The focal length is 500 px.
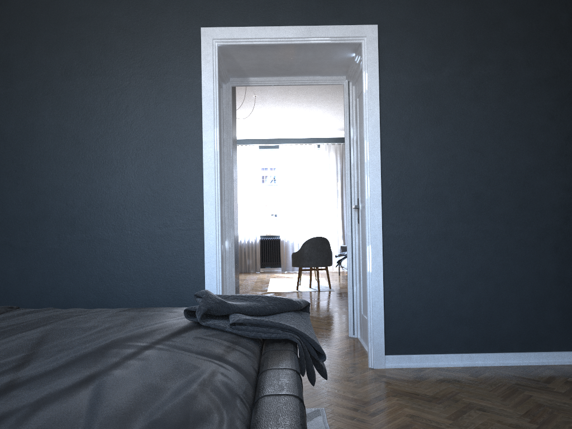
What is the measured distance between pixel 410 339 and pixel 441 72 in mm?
1793

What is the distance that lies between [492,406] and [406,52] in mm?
2236

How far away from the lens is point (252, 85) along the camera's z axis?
4.27 m

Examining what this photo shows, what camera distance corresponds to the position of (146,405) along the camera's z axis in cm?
95

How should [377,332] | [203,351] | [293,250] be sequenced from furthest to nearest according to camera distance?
1. [293,250]
2. [377,332]
3. [203,351]

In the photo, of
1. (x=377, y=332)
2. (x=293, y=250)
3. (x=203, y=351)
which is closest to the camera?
(x=203, y=351)

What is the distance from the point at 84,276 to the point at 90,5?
1.81 m

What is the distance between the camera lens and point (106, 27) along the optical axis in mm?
3307

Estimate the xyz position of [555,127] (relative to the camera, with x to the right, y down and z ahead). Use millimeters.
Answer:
(1807, -635, 3321)

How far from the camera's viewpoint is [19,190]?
3.29 m

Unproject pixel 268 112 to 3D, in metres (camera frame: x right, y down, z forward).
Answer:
(-0.30, -1.94, 8.76)

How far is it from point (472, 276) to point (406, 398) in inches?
41.0

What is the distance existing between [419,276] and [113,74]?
8.03ft

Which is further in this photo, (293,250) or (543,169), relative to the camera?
(293,250)

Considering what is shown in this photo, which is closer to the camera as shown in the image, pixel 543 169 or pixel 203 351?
pixel 203 351

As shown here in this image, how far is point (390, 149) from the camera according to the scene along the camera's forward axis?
3311 millimetres

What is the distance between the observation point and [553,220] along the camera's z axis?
331 centimetres

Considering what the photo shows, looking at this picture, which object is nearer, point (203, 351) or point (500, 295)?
point (203, 351)

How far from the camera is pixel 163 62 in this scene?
331 centimetres

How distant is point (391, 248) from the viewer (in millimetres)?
3301

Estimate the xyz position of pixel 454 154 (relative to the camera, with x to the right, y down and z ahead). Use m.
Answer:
(1.13, -0.45, 3.31)

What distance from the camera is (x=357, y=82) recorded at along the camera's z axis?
13.2 feet

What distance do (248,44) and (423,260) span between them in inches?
73.2
